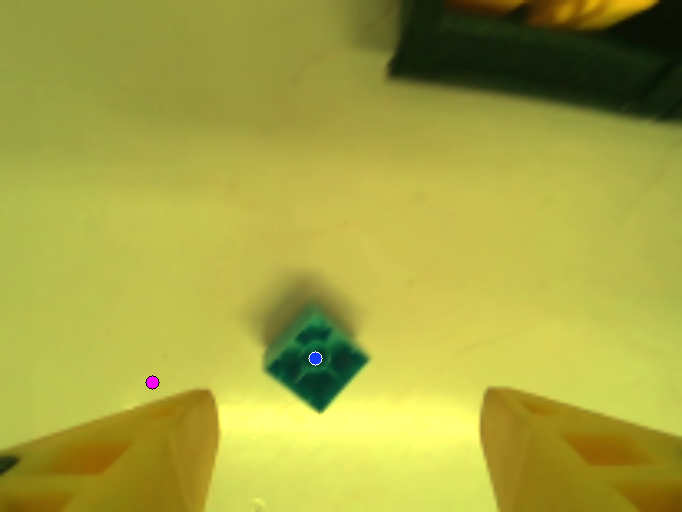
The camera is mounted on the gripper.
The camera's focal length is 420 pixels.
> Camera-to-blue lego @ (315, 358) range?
17.9 centimetres
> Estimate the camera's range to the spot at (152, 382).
18.4 centimetres
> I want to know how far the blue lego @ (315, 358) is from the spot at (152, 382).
7.3 centimetres
